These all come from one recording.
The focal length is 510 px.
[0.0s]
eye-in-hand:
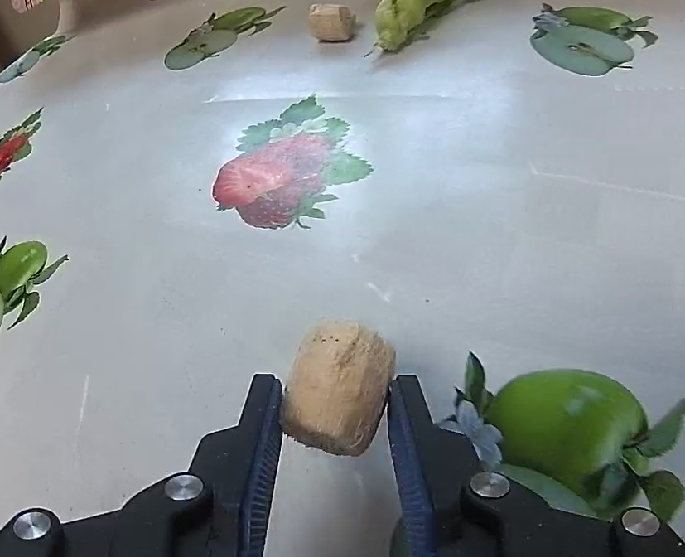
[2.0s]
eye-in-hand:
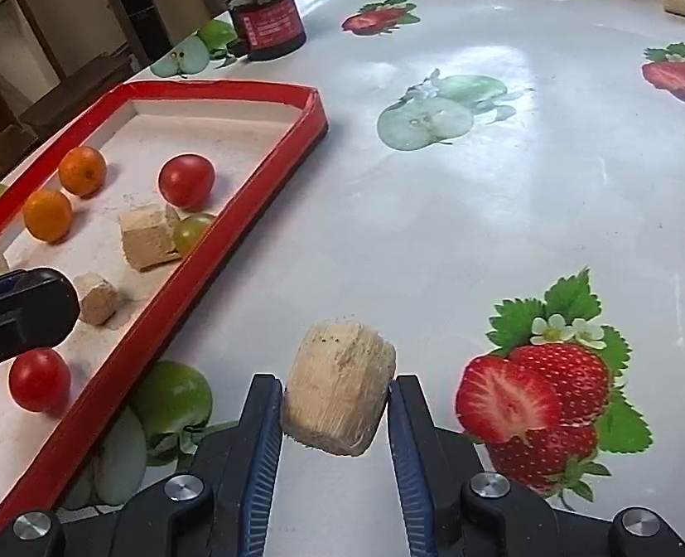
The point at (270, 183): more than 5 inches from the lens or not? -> Yes
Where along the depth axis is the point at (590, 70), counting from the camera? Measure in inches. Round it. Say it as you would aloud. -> Twelve inches
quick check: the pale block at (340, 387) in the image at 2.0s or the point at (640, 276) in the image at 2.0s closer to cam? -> The pale block at (340, 387) in the image at 2.0s
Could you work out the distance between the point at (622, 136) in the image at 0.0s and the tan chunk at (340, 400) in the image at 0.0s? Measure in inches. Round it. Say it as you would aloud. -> Seven inches
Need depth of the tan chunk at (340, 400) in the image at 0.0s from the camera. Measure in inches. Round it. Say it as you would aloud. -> Four inches
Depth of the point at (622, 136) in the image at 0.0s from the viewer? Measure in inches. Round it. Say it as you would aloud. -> Eight inches
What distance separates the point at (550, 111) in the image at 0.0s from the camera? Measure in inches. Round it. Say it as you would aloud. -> Eight inches
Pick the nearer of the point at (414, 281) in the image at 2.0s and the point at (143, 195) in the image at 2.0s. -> The point at (414, 281) in the image at 2.0s
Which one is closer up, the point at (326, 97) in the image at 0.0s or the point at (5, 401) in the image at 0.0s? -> The point at (5, 401) in the image at 0.0s
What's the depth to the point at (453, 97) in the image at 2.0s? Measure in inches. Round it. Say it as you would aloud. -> Twelve inches
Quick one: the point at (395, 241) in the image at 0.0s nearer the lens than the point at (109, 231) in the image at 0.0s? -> Yes
